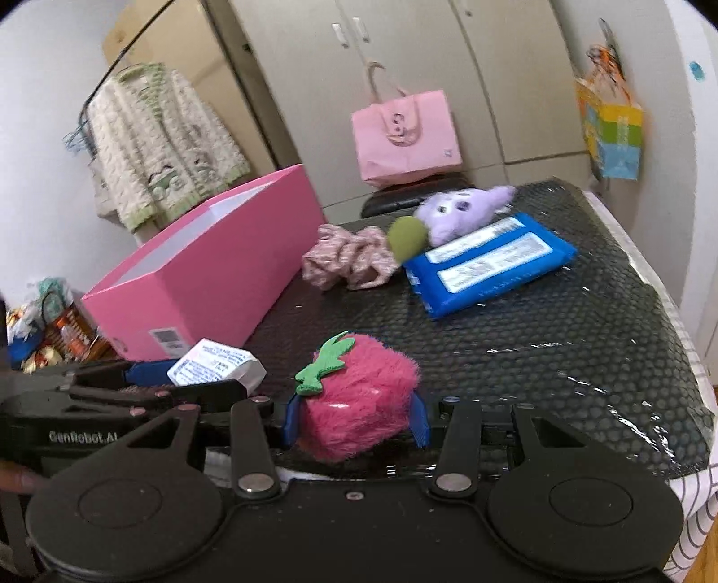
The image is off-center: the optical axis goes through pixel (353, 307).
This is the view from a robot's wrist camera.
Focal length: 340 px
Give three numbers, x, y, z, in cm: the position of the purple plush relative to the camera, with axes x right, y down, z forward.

(9.2, -9.2, 30.3)

